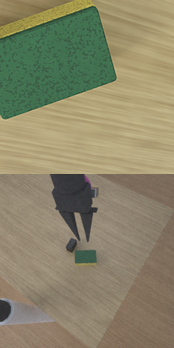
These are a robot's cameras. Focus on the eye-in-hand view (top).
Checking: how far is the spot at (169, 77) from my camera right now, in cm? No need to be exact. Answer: 28 centimetres
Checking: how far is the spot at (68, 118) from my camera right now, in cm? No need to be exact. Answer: 28 centimetres
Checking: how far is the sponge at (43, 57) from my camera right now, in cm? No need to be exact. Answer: 22 centimetres
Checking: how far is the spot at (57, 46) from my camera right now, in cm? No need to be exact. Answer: 21 centimetres
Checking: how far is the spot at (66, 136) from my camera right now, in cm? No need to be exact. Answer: 29 centimetres
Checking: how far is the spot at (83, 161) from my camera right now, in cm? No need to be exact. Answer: 31 centimetres
